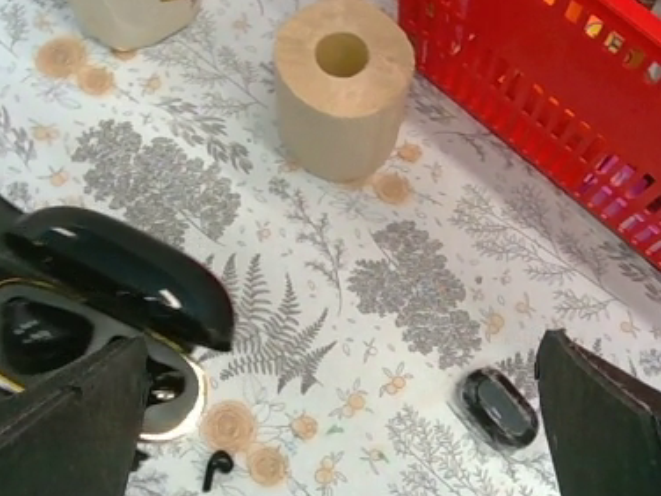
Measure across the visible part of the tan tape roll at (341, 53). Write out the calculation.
Real size ≈ 9.7 cm
Edges: (276, 89), (408, 89)
Size in pixels = 408 - 276 = 132 px
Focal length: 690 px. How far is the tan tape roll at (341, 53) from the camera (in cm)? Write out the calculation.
Depth = focal length * real size / size in pixels = 690 * 9.7 / 132 = 50.7 cm
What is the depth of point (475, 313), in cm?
56.4
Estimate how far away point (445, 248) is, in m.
0.582
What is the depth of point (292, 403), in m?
0.531
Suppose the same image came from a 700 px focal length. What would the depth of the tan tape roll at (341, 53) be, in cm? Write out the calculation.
Depth = focal length * real size / size in pixels = 700 * 9.7 / 132 = 51.4 cm
